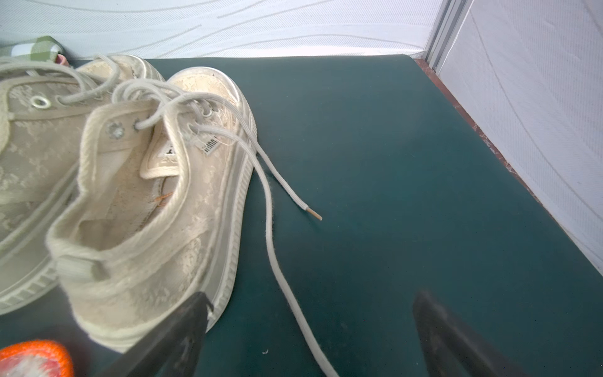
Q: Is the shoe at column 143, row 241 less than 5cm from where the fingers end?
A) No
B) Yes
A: A
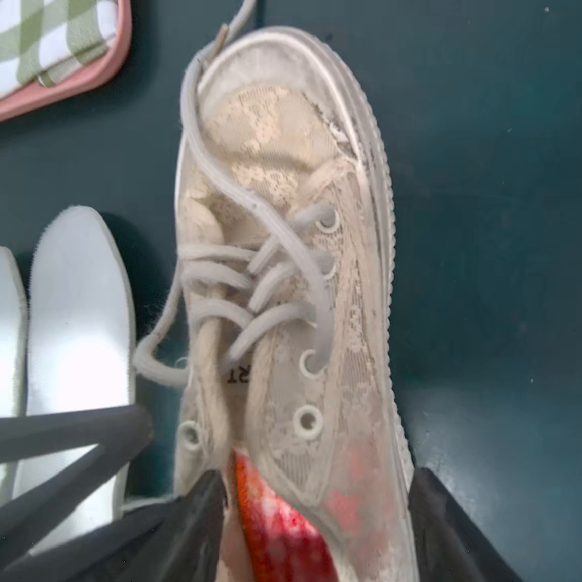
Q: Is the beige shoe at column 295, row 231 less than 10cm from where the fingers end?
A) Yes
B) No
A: A
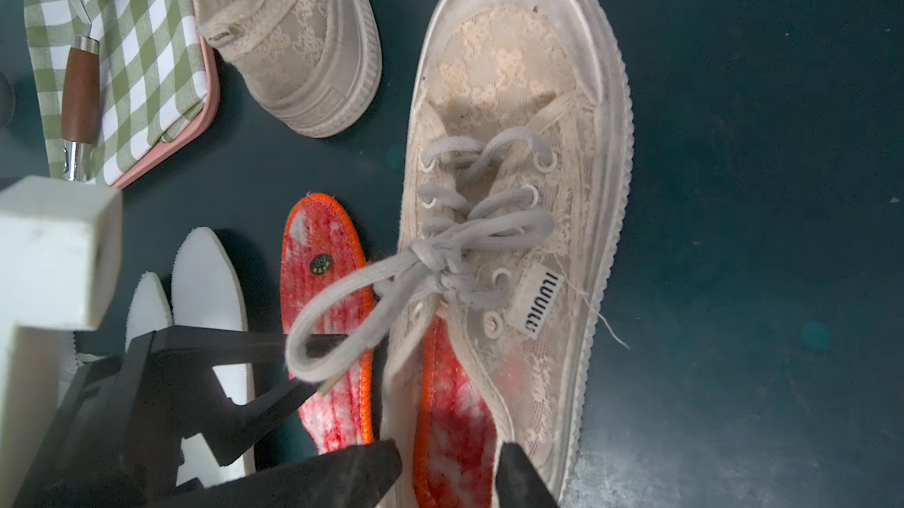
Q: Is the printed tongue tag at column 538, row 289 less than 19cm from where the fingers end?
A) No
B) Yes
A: B
